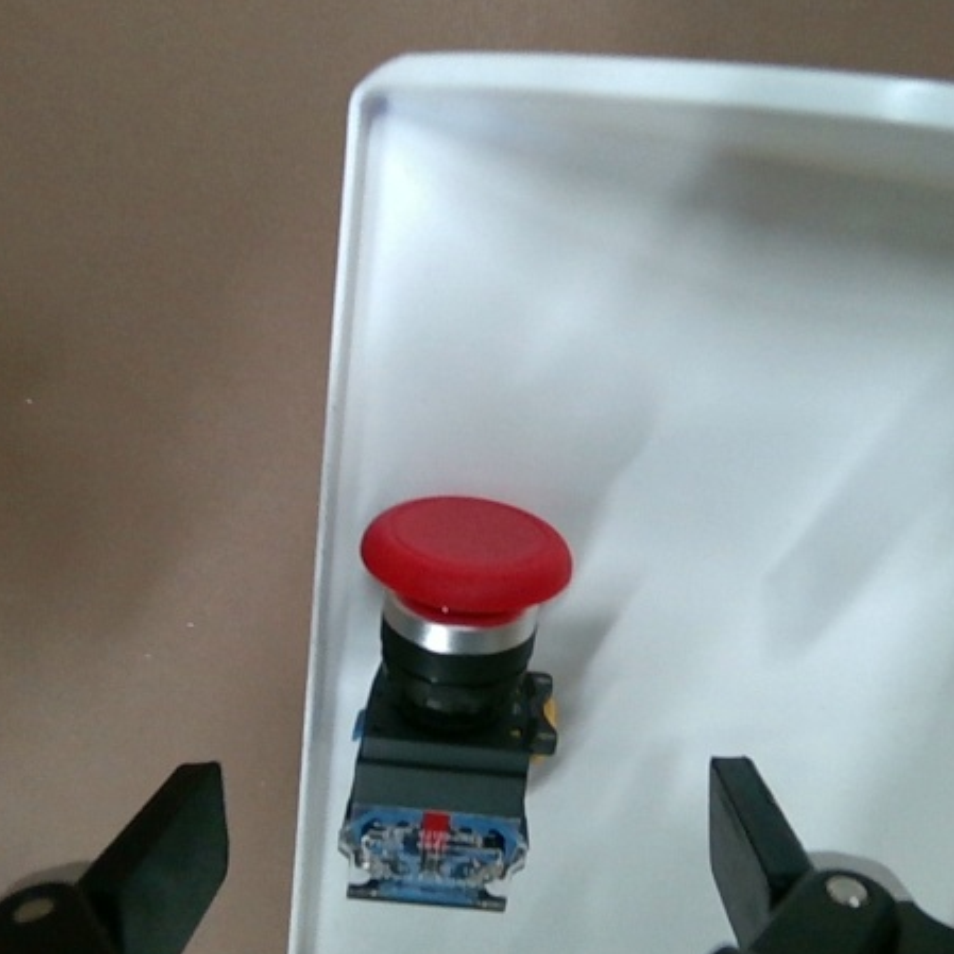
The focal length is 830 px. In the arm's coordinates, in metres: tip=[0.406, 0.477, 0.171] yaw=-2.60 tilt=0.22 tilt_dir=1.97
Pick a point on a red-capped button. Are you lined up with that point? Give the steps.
Red-capped button: at (462, 557)
Spot straight below the gripper: (483, 641)
Gap right in the picture ~ -0.005 m
Gap up in the picture ~ 0.021 m
Picture right, in the arm's axes = (cos(yaw), sin(yaw)) = (cos(-2.60), sin(-2.60)) = (-0.857, -0.516)
Picture up, in the arm's axes = (-sin(yaw), cos(yaw)) = (0.516, -0.857)
Move = gap right * picture right + gap up * picture up = -0.005 * (-0.857, -0.516) + 0.021 * (0.516, -0.857) = (0.015, -0.015) m
New position = tip + move = (0.406, 0.477) + (0.015, -0.015) = (0.421, 0.462) m
Distance to move = sqrt(0.015**2 + (-0.015)**2) = 0.021 m
Lined up (within 0.02 m)? 0.021 >= 0.02, so no
